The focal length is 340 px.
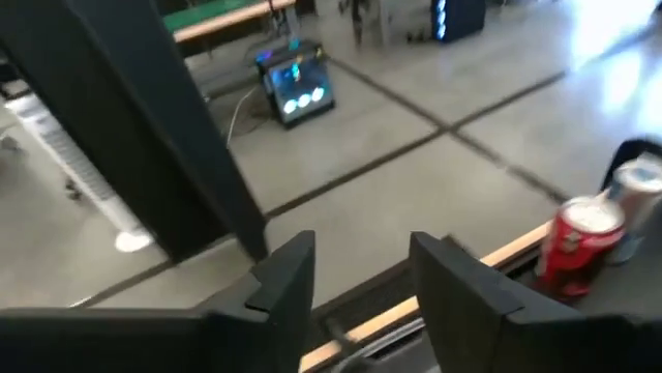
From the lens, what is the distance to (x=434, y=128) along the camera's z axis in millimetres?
2197

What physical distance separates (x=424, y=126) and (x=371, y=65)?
114.8 centimetres

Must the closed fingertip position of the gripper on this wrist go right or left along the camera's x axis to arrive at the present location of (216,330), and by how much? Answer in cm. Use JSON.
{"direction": "left", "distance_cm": 2.3}

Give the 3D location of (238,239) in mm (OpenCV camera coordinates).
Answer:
(-346, 181, 1204)

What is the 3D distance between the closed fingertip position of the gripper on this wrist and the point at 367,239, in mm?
1563

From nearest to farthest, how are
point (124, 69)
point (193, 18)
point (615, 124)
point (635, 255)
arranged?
1. point (635, 255)
2. point (124, 69)
3. point (615, 124)
4. point (193, 18)

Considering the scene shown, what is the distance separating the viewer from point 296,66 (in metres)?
2.398

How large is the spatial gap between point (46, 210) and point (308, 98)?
6.994 feet

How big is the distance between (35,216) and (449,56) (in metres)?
3.519

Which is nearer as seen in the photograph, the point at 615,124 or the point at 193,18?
the point at 615,124

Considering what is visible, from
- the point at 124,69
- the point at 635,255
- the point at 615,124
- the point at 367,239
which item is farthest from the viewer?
the point at 615,124

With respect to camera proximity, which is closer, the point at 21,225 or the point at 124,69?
the point at 124,69

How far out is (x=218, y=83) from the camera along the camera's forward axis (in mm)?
2589

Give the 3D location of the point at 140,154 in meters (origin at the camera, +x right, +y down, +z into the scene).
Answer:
(-0.752, -0.134, 1.288)

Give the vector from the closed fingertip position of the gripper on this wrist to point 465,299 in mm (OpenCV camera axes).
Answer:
(18, 4, -39)

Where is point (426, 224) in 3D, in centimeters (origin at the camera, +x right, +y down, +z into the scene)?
(45.1, 17.0, 164.2)

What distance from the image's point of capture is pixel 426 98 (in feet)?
8.180

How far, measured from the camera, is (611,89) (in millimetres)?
2109

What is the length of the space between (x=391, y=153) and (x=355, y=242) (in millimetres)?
709

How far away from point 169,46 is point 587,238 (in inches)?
51.74

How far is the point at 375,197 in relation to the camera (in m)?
1.849

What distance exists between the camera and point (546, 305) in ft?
0.202

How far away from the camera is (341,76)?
3.074 m

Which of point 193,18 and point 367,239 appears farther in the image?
point 193,18

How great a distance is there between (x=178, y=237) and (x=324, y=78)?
1.570 m

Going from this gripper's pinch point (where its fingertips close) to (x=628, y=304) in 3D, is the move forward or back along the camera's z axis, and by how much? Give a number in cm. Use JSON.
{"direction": "forward", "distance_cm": 29.8}

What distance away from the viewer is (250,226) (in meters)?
1.438
